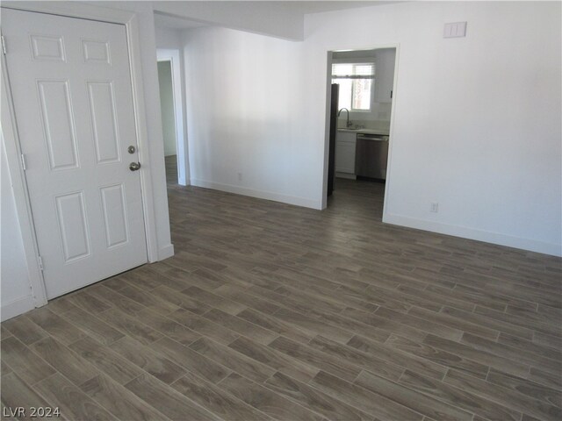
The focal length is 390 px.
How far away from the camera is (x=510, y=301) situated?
10.5 feet

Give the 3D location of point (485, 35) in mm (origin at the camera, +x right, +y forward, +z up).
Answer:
(2090, 4004, 1794)

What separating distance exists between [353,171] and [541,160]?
3795mm

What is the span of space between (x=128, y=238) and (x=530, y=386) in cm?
324

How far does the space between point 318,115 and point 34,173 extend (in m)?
3.56

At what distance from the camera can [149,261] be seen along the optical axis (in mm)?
3824

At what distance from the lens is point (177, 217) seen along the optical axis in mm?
5234

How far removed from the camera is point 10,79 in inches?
104

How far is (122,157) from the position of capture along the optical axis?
3.43 metres

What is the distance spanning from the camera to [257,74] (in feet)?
19.1

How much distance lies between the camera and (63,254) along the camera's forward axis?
3127 millimetres

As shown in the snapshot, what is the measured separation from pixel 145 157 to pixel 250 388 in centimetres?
230

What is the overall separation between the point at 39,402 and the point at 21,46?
7.45ft

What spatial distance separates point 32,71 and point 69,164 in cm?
70

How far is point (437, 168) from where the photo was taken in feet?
15.0

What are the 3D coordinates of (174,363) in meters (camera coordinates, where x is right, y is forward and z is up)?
(-0.66, 2.41, -0.94)

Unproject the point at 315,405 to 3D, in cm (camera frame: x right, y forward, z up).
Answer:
(19, 209, -105)

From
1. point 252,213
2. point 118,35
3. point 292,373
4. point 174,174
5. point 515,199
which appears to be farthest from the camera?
point 174,174

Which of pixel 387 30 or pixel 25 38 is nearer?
pixel 25 38

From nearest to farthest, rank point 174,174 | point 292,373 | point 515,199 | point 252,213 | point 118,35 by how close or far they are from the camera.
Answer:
point 292,373 < point 118,35 < point 515,199 < point 252,213 < point 174,174

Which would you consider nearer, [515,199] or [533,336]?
[533,336]

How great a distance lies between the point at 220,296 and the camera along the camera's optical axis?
3.22 meters
